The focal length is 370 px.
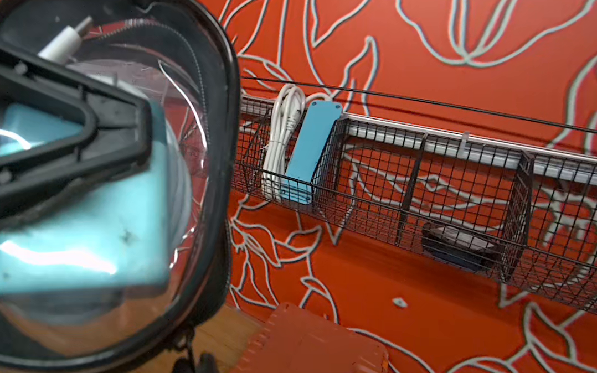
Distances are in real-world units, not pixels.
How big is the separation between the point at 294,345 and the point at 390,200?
265 mm

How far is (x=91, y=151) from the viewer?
8.1 centimetres

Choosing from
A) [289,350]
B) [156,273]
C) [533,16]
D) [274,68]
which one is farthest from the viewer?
[274,68]

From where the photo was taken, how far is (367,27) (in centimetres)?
62.0

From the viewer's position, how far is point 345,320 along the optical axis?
0.73 meters

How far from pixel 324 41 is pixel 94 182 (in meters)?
0.61

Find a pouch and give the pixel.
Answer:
(194, 210)

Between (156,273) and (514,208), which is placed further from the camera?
(514,208)

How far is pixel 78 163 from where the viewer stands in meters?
0.08

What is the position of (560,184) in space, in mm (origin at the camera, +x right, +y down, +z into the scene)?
(316, -6, 582)

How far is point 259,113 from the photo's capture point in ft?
2.24

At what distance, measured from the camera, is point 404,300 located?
69.1 cm

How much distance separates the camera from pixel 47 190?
0.07 m

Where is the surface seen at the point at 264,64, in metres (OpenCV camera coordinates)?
(-0.066, -0.212, 0.688)

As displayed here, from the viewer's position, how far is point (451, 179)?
2.040 ft

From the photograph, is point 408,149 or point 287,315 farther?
point 287,315

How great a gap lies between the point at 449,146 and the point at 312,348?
349 mm
